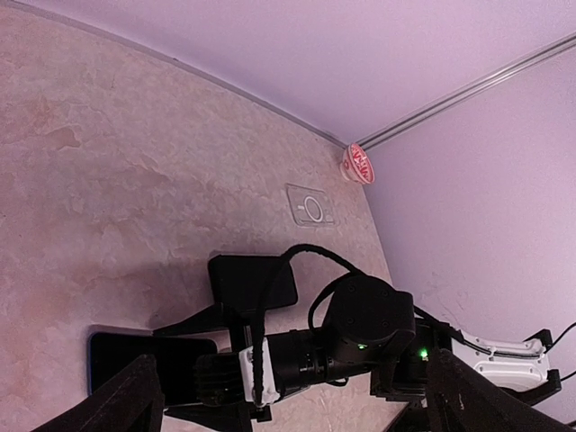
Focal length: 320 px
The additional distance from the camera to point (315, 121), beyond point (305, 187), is 7.0in.
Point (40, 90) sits 10.4in from the camera.
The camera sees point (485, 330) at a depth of 27.7in.
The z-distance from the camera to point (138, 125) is 14.4in.
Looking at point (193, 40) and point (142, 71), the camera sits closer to point (142, 71).
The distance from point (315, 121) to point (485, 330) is 28.7in.
